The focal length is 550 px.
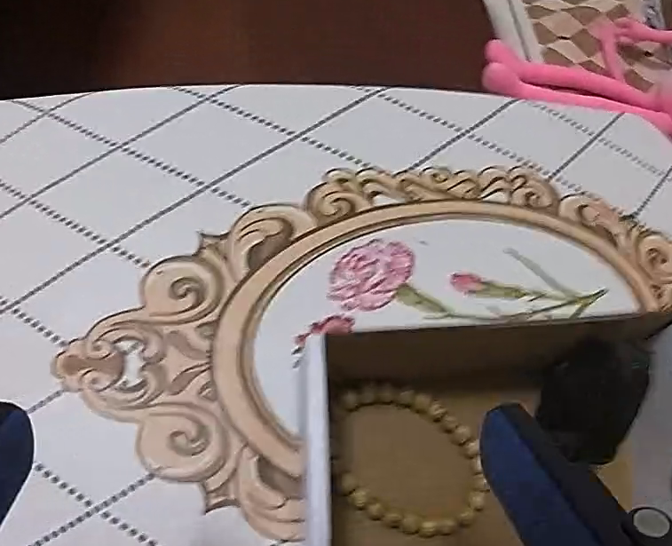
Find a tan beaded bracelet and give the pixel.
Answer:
(405,462)

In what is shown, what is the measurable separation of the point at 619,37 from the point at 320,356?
32.79 inches

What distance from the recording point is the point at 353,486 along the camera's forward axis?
0.226 meters

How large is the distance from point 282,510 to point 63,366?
0.125 m

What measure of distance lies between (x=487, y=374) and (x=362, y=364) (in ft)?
0.225

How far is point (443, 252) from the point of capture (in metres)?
0.294

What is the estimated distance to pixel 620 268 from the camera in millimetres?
305

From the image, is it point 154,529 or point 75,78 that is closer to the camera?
point 154,529

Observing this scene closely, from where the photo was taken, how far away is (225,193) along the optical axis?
0.294 metres

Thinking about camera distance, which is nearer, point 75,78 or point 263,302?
point 263,302

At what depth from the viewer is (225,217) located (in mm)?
288

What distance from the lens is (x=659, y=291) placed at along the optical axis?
0.988 ft

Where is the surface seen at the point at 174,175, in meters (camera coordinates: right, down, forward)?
(-0.091, -0.055, 0.296)

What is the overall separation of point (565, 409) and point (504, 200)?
136 mm

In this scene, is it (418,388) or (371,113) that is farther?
(371,113)

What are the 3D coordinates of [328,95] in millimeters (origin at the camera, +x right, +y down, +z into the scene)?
(-3, -113, 338)

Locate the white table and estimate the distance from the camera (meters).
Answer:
(72, 213), 0.277 meters

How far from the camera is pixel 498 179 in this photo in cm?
32.2

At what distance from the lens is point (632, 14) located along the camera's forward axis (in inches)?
29.24
